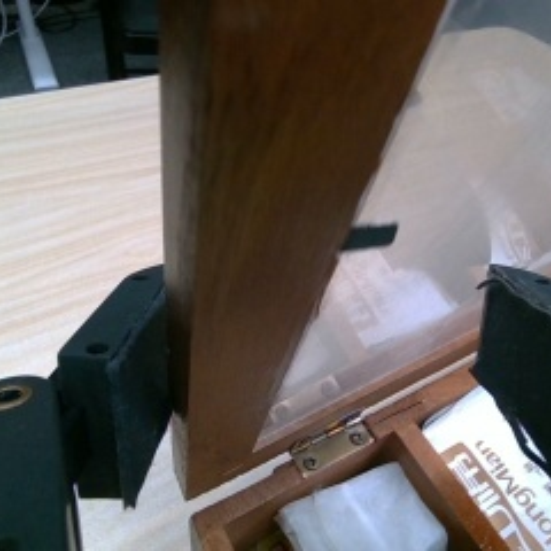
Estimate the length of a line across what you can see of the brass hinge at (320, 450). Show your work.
Real size ≈ 2.4 cm
Endpoints: (295, 463), (367, 427)
Apparent size = √((367 - 295)² + (463 - 427)²) = 80 px
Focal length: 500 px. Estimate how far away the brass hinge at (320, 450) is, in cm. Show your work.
Distance from the camera = focal length · real size / apparent size = 500 · 2.4 / 80 = 15.0 cm
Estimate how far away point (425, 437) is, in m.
0.146
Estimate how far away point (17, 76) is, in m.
1.489
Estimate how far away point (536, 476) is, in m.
0.159
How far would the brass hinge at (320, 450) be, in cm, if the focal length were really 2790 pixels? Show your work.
Distance from the camera = focal length · real size / apparent size = 2790 · 2.4 / 80 = 83.7 cm
